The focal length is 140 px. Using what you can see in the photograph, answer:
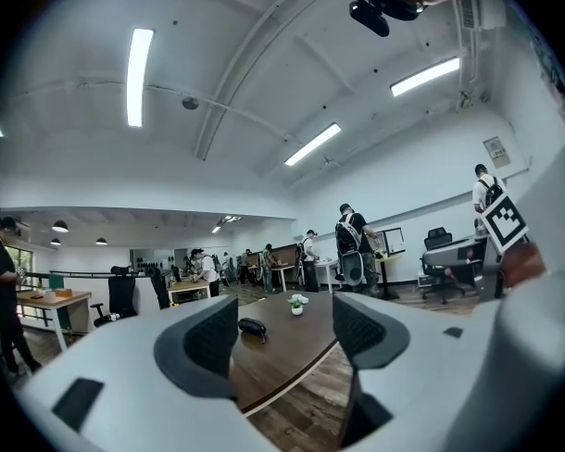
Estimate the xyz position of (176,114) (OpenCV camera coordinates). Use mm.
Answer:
(-1810, -1894, 1649)

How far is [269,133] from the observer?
2.529 metres

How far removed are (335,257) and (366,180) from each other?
207.1cm

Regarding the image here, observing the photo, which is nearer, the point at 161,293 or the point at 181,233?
the point at 161,293

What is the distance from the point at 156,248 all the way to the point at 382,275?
21.656ft

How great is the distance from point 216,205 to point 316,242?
282.7 centimetres

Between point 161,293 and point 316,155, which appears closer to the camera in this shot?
point 161,293

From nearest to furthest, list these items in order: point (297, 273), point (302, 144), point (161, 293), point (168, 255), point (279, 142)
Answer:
point (161, 293) < point (302, 144) < point (279, 142) < point (297, 273) < point (168, 255)

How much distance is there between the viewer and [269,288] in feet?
14.420

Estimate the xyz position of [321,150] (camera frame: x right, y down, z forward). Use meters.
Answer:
(0.912, -1.768, 2.959)

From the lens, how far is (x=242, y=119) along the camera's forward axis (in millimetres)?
2118

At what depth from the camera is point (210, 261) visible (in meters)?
2.948

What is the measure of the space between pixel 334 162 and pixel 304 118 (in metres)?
1.262

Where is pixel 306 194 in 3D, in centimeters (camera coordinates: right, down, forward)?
(71.2, -97.1, 412.9)

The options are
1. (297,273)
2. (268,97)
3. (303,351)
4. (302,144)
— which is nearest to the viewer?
(303,351)

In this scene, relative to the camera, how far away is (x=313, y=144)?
2.160m

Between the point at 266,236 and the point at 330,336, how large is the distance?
5481 mm

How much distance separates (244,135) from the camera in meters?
2.487

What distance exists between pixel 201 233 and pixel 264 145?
4.085 metres

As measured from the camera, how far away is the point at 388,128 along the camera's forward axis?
205.9 centimetres

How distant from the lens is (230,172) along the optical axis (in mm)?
3119

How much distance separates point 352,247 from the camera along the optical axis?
6.105 ft

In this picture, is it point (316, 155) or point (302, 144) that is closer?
point (302, 144)
